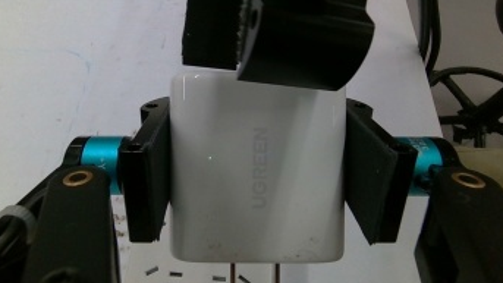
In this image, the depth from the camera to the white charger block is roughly 7.4 centimeters.
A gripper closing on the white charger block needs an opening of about 4.0 centimeters.
